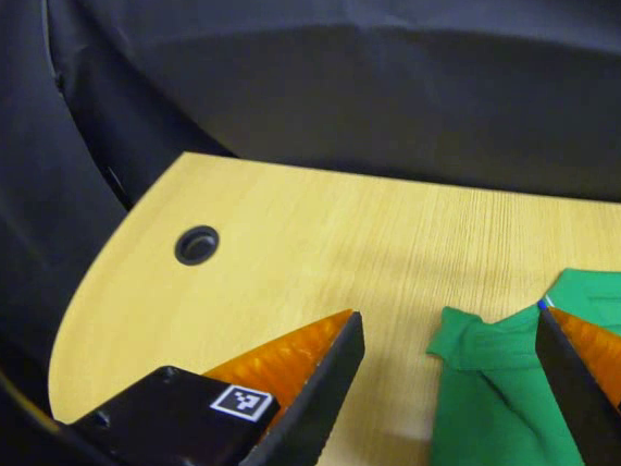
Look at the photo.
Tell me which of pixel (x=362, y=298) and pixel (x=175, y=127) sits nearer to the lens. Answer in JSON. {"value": "pixel (x=362, y=298)"}
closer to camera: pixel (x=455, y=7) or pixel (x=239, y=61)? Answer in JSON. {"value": "pixel (x=455, y=7)"}
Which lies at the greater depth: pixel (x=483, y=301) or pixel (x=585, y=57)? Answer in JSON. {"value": "pixel (x=483, y=301)"}
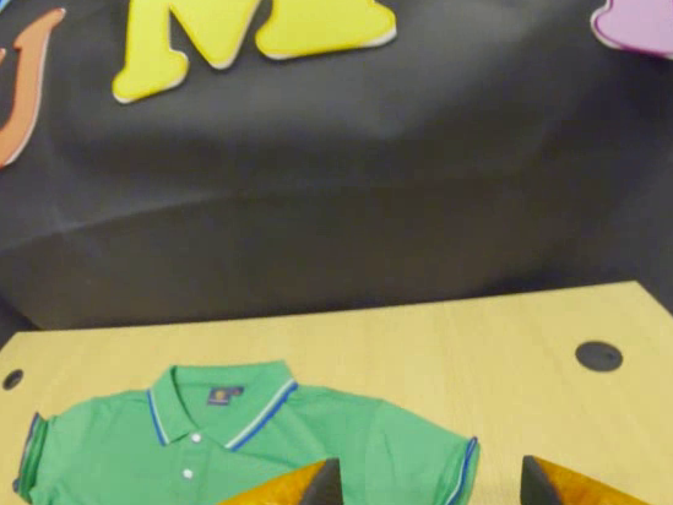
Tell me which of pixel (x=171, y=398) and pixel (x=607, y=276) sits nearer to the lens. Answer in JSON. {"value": "pixel (x=171, y=398)"}
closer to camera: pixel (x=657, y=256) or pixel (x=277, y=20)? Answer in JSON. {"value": "pixel (x=277, y=20)"}
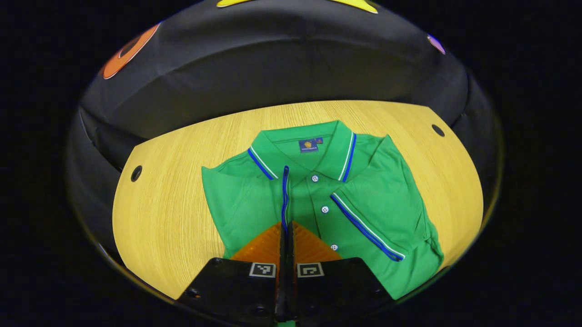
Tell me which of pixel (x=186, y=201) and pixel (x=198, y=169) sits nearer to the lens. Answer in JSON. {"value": "pixel (x=186, y=201)"}
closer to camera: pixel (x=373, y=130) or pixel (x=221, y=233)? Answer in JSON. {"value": "pixel (x=221, y=233)"}
